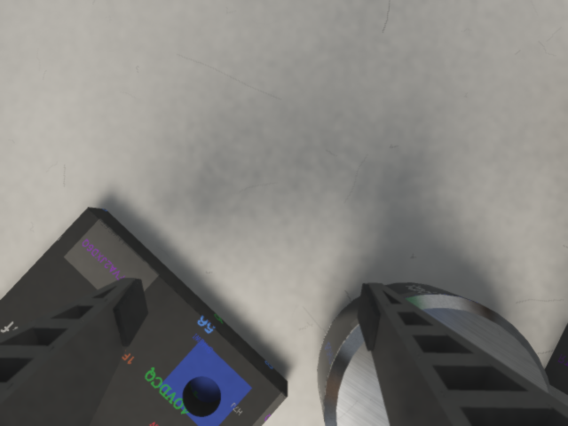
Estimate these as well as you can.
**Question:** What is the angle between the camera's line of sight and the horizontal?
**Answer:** 86°.

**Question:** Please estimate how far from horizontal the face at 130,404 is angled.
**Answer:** 0°.

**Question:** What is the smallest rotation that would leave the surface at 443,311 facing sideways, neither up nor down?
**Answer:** 87°.

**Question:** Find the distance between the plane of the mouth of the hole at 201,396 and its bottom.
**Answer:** 1.1 centimeters.

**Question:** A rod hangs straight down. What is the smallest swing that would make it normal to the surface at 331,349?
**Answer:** 90°.

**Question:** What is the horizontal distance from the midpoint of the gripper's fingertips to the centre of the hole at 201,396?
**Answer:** 5.4 centimeters.

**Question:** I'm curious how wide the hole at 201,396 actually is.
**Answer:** 1.7 centimeters.

